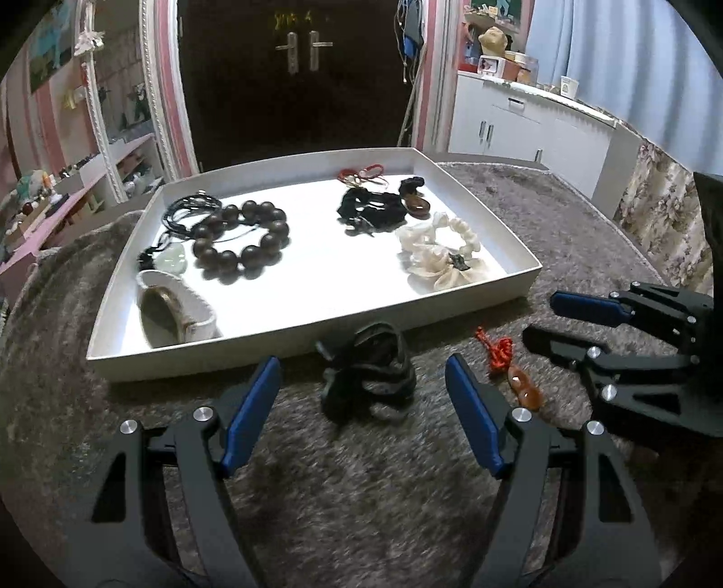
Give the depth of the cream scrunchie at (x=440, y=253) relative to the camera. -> Its depth is about 0.204 meters.
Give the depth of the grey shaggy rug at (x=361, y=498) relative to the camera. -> Its depth is about 0.109 meters.
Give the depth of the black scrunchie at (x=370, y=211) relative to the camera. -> Its depth is about 0.249 meters.
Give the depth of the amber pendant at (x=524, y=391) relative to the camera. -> Its depth is about 0.146 meters.
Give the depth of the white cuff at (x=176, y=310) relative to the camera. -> Its depth is about 0.129 meters.
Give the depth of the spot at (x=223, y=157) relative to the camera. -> Its depth is about 1.483 meters.
